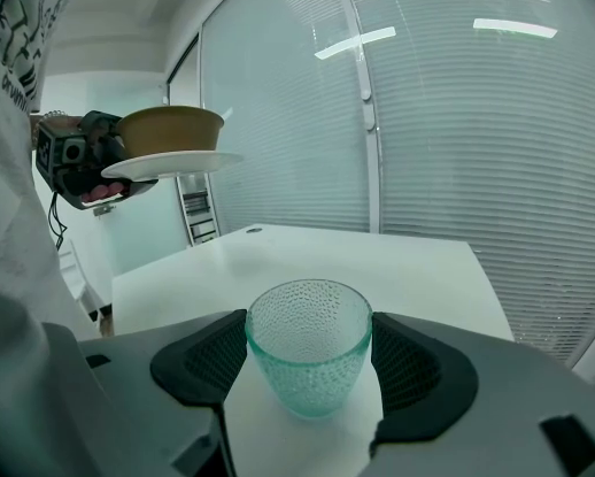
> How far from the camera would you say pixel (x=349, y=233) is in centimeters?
The estimated depth of pixel (x=349, y=233) from the camera is 50.6 centimeters.
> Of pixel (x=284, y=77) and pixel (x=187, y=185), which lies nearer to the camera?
Between pixel (x=284, y=77) and pixel (x=187, y=185), the one closer to the camera is pixel (x=284, y=77).
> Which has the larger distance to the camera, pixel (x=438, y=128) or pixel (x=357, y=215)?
Checking pixel (x=438, y=128) against pixel (x=357, y=215), the farther from the camera turns out to be pixel (x=357, y=215).
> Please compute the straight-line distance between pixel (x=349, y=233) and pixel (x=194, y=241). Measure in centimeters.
The direct distance between pixel (x=349, y=233) and pixel (x=194, y=241) works out to 210.3 centimeters.
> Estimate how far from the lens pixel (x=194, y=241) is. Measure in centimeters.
Along the camera's viewing axis, pixel (x=194, y=241) is 202.0 centimeters out.
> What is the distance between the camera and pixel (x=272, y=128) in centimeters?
Pixel (x=272, y=128) is at a depth of 65.8 centimeters.
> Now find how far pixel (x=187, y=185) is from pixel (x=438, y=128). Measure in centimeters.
Pixel (x=438, y=128) and pixel (x=187, y=185) are 240.9 centimeters apart.
